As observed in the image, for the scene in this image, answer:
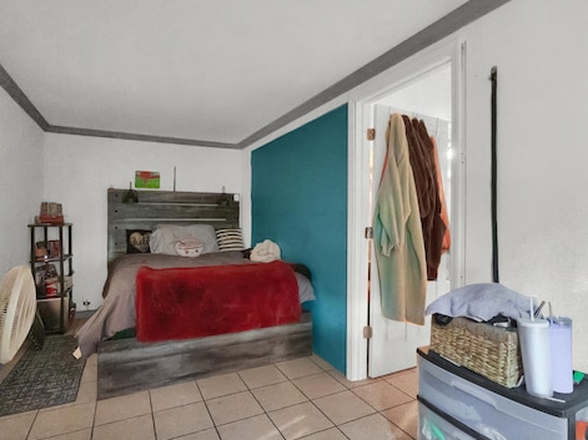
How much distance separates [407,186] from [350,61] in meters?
0.93

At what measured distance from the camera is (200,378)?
254 centimetres

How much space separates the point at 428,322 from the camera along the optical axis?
2750 millimetres

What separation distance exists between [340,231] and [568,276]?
158 cm

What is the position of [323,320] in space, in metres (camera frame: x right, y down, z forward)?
(0.26, 0.86, 2.84)

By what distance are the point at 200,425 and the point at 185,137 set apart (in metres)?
3.46

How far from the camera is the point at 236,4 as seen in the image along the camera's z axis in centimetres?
170

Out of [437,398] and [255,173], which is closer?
[437,398]

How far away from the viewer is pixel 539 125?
1.34 m

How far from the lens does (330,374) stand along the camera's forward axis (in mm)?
2589

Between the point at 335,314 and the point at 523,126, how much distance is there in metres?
1.85

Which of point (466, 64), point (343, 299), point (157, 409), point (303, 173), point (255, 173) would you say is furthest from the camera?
point (255, 173)

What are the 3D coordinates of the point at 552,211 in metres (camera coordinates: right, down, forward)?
(1.00, -0.03, 1.28)

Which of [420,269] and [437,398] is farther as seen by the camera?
[420,269]

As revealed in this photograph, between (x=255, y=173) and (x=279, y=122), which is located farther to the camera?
(x=255, y=173)

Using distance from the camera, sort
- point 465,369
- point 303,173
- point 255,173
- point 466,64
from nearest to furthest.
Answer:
point 465,369, point 466,64, point 303,173, point 255,173

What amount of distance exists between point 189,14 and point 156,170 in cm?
293

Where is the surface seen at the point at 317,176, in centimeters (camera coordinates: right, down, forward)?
(21, -38, 299)

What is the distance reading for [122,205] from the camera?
423 cm

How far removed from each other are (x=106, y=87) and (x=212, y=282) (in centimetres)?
178

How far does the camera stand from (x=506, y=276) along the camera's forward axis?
1.43 m

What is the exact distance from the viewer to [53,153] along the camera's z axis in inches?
156

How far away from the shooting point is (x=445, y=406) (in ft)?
4.08
